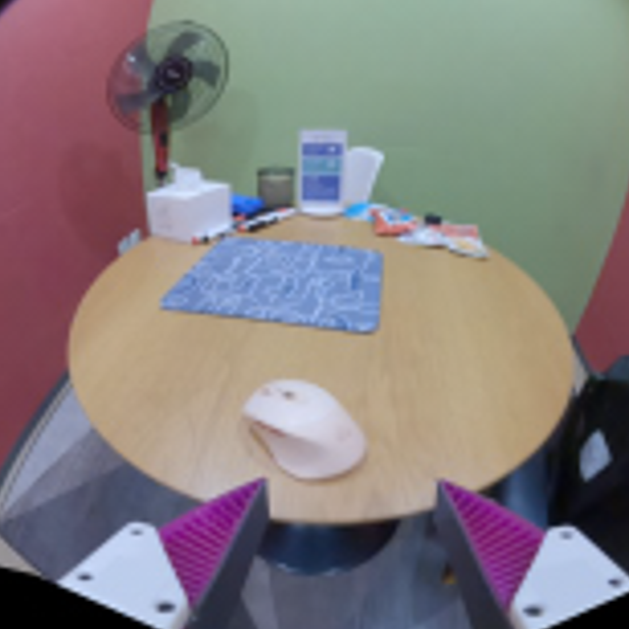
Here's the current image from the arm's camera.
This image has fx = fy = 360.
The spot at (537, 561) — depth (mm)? about 68 mm
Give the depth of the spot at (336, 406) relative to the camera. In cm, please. about 28.5 cm
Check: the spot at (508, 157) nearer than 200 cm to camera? yes
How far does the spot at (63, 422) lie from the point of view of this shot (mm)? about 1172 mm
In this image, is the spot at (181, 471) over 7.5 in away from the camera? yes
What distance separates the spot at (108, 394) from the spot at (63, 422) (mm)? about 1243 mm
